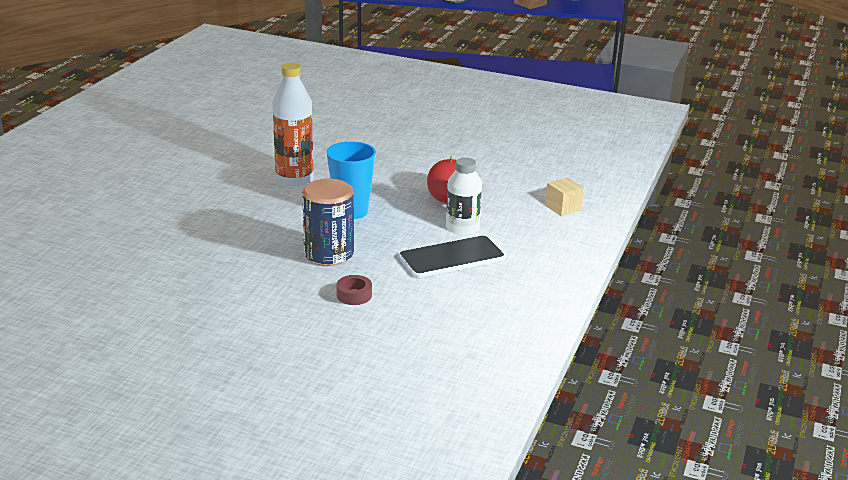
### Judging from the image, how far is the cup @ [354, 170] from the bottle @ [293, 129] (centimetres)?
16

### Report the depth value at the cup @ [354, 170]. I need it in centimetres.
168

### Work out how far the bottle @ [293, 129] is from the camera's viewpoint. I need it in centimetres.
178

### Could you estimate how far the point at [301, 155] is from the camera (centimetres)?
181

